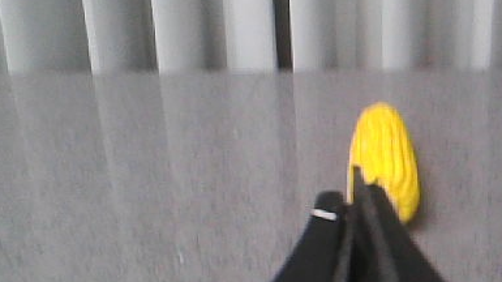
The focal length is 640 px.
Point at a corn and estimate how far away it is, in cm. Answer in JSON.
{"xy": [380, 149], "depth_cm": 47.1}
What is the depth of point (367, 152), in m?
0.470
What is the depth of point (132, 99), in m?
0.720
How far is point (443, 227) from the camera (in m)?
0.450
